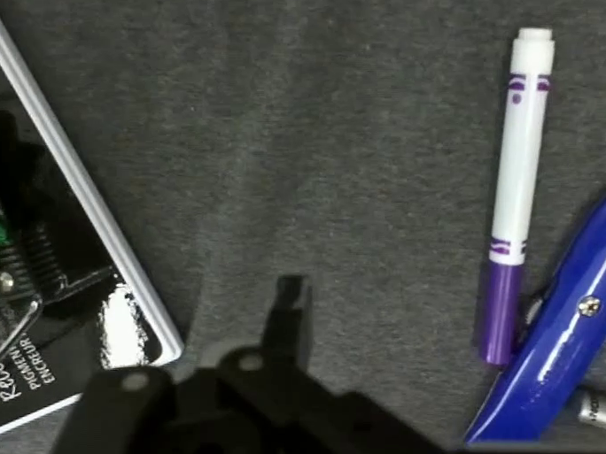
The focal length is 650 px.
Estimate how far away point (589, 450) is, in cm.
30.7
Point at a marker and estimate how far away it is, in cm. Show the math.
Location: (533, 46)
Edge pixels: (497, 364), (535, 29)
Apparent size = √((535 − 497)² + (364 − 29)²) = 337 px
Actual size ≈ 13.9 cm
Distance = focal length × actual size ÷ apparent size = 650 × 13.9 ÷ 337 = 26.8 cm
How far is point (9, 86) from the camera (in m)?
0.250
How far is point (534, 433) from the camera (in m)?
0.290
